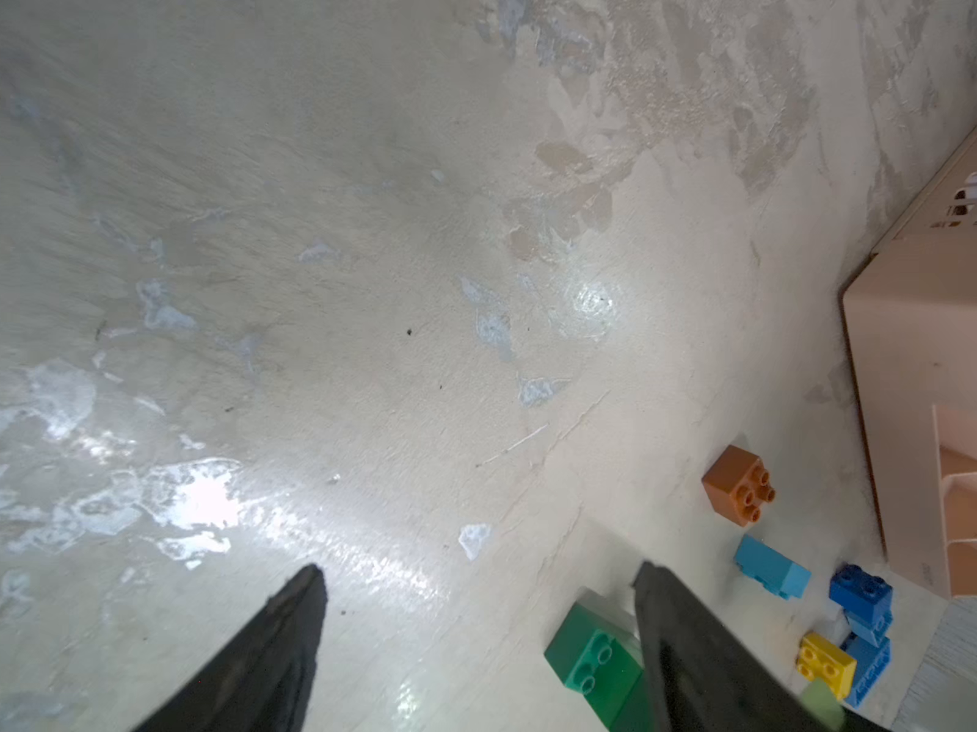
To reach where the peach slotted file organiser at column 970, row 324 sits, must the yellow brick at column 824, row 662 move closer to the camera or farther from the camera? closer
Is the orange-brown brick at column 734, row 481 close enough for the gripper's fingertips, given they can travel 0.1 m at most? No.
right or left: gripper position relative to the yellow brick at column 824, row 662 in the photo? left
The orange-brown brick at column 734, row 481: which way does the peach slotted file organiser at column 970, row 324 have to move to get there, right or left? left
